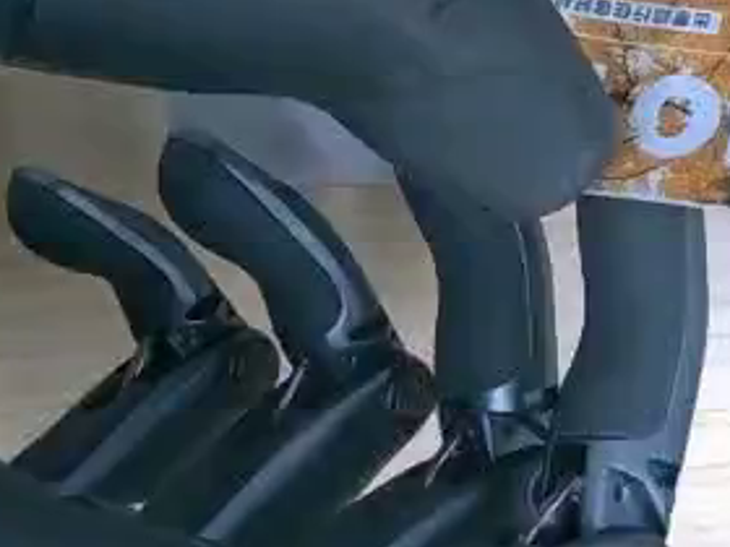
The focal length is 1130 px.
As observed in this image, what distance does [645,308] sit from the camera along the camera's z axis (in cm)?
11.8

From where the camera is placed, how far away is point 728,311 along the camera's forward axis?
201 mm

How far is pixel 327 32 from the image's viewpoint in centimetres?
9.4

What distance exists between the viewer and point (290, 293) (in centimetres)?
13.9
